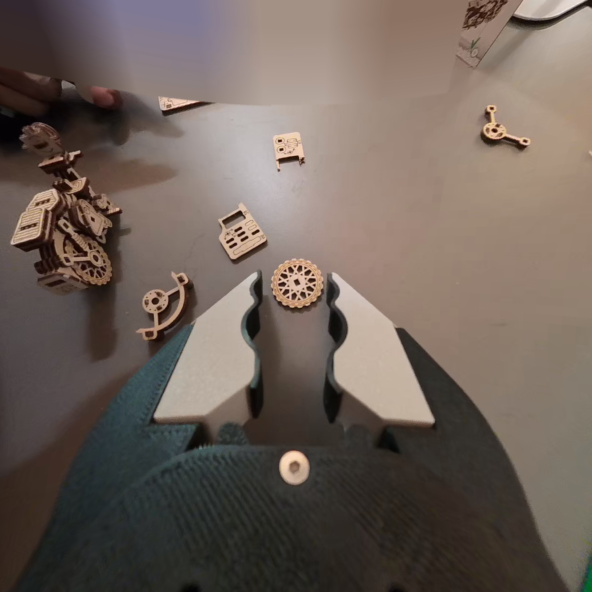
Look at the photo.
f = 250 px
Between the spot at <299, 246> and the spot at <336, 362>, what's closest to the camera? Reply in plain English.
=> Of the spot at <299, 246> and the spot at <336, 362>, the one in front from the camera's view is the spot at <336, 362>.
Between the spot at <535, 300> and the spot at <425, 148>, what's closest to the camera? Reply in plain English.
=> Of the spot at <535, 300> and the spot at <425, 148>, the one in front from the camera's view is the spot at <535, 300>.
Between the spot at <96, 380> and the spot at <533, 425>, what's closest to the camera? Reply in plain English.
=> Of the spot at <96, 380> and the spot at <533, 425>, the one in front from the camera's view is the spot at <533, 425>.
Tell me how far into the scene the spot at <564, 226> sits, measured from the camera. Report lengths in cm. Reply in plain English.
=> The camera depth at the spot at <564, 226> is 16.2 cm.
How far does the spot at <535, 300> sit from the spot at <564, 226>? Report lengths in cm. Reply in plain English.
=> Taking depth into account, the spot at <564, 226> and the spot at <535, 300> are 5.9 cm apart.
